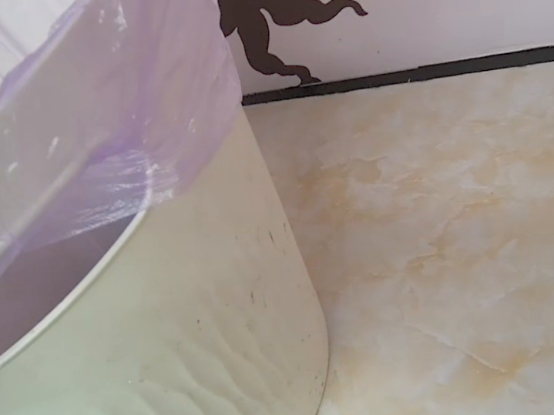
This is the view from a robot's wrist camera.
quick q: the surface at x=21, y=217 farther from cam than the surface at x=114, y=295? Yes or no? no
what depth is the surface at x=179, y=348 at 207 mm
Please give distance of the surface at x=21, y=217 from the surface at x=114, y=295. 46 mm
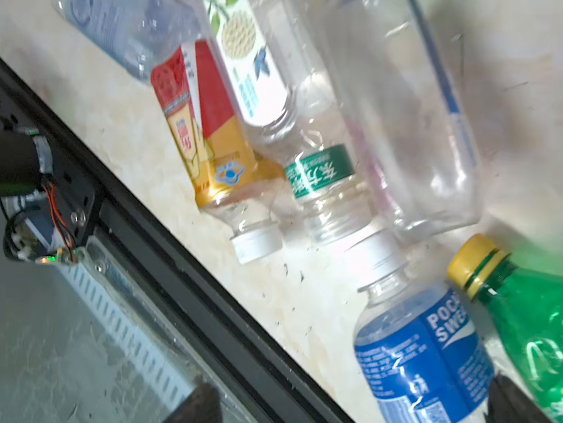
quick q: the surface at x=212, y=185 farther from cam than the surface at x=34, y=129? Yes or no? no
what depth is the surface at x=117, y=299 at 381 mm
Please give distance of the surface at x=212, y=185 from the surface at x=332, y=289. 103 mm
